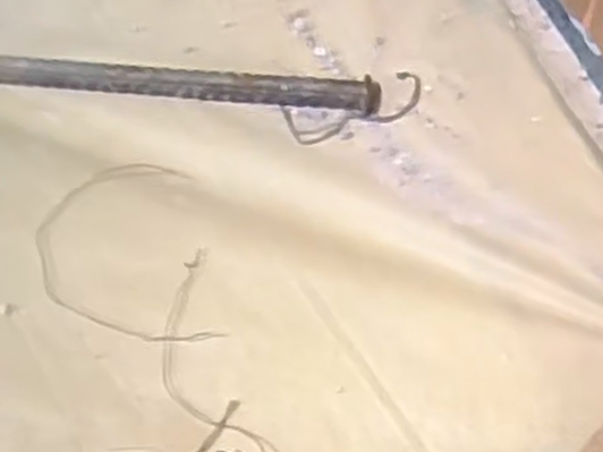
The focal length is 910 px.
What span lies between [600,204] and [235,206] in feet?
0.68

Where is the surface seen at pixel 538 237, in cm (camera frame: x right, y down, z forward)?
(13.1, 0.6, 49.3)

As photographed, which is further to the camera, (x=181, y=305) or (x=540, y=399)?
(x=181, y=305)

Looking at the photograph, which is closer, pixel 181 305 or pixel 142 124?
pixel 181 305

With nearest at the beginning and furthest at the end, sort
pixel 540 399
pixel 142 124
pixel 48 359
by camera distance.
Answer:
pixel 540 399
pixel 48 359
pixel 142 124

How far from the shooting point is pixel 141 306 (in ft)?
1.68

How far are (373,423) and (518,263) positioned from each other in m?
0.12

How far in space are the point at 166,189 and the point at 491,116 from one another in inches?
7.69

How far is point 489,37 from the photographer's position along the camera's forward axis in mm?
541

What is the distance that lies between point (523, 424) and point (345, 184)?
6.62 inches

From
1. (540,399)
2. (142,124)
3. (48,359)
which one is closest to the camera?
(540,399)

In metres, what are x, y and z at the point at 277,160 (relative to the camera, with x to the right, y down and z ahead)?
(-0.014, -0.039, 0.542)

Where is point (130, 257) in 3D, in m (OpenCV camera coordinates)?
(-0.095, 0.018, 0.524)

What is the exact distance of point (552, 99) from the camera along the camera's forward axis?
519 millimetres

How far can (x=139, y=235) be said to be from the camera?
529 mm

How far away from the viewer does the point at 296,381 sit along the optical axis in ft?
1.59

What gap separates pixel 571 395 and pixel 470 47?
217 millimetres

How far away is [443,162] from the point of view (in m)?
0.52

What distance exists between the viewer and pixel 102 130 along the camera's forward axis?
564 millimetres

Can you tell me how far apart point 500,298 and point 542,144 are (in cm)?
9.6

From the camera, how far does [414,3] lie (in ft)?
1.83

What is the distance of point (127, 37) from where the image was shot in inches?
23.42

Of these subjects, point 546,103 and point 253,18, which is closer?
point 546,103
